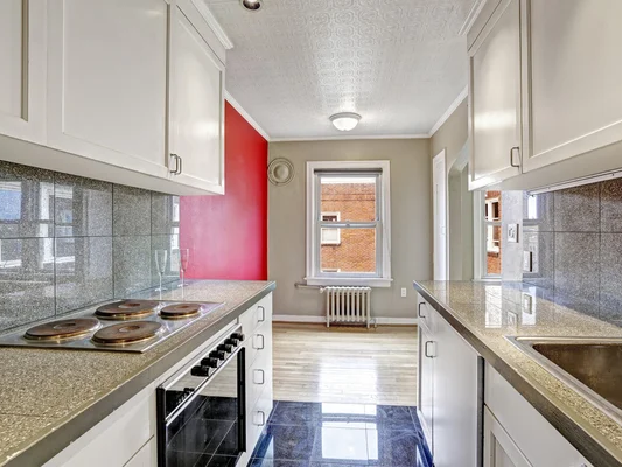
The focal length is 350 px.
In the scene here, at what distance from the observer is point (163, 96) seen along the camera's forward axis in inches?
59.2

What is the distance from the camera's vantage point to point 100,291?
5.19ft

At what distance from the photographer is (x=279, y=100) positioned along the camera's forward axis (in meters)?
3.18

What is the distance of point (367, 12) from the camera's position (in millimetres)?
1834

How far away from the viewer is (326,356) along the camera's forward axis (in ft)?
10.9

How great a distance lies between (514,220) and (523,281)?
378 millimetres

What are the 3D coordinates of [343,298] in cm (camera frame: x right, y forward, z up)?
(41, 429, -80)

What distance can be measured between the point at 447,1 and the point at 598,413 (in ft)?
6.14

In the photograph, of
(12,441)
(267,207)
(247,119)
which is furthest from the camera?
(267,207)

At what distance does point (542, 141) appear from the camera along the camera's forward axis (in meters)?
1.22

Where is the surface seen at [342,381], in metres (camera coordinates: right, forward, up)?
(0.26, 2.80, -1.19)

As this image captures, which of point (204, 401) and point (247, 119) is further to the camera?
point (247, 119)

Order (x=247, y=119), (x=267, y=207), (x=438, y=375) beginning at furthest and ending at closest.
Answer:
(x=267, y=207) → (x=247, y=119) → (x=438, y=375)

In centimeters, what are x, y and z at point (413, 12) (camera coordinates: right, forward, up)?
(55, 183, 117)

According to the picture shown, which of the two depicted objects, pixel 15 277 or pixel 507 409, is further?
pixel 15 277

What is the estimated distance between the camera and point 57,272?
1.35 meters

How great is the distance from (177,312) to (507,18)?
1.82 m

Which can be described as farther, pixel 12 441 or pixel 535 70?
pixel 535 70

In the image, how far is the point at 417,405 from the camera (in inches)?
88.4

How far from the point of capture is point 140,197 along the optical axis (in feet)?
6.13

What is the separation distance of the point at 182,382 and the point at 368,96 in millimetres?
2714

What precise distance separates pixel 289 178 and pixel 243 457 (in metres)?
3.39

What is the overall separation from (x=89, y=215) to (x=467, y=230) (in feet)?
10.6
